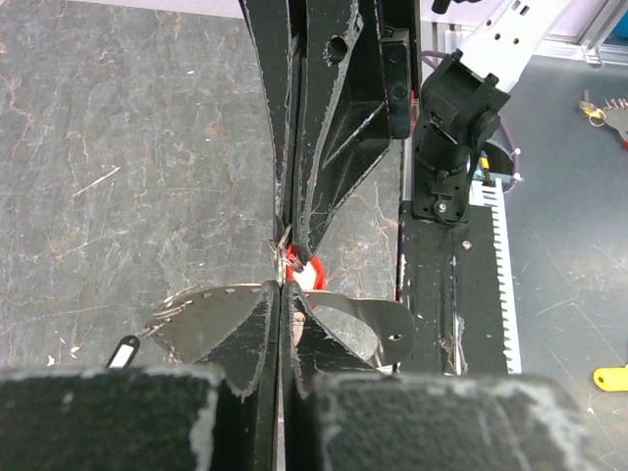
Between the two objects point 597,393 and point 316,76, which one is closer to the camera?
point 316,76

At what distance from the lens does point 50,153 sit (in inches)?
21.59

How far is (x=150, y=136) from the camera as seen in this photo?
1.884 ft

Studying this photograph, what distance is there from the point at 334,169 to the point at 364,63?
46 mm

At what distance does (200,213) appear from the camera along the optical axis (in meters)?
0.519

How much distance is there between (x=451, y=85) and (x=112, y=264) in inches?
16.76

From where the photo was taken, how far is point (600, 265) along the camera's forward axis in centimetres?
52.0

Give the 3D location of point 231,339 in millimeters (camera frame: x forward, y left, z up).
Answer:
(93, 19, -23)

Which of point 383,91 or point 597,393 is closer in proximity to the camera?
point 383,91

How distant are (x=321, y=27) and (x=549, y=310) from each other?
1.477 ft

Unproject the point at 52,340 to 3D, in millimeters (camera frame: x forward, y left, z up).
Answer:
(428, 276, -111)

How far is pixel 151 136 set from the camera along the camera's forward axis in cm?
57.4

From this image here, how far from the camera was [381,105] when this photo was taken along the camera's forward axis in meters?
0.192

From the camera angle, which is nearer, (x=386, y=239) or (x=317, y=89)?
(x=317, y=89)

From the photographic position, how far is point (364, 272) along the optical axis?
19.50 inches

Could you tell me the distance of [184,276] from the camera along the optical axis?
1.563 feet

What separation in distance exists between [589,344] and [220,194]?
451 mm
